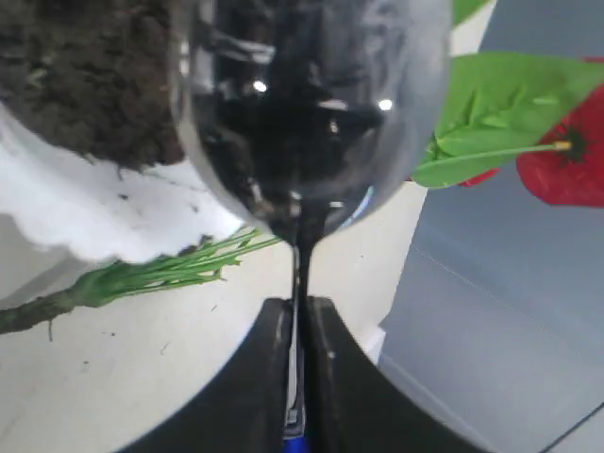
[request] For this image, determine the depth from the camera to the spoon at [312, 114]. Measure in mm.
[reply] 91
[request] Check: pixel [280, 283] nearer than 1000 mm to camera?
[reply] Yes.
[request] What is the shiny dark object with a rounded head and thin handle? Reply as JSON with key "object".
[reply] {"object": "spoon"}
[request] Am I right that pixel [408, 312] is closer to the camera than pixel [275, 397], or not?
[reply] No.
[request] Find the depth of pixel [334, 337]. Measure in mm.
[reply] 94
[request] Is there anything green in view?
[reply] Yes, there are green leaves and a green sprig.
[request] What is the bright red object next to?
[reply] The bright red object is next to a green leaf.
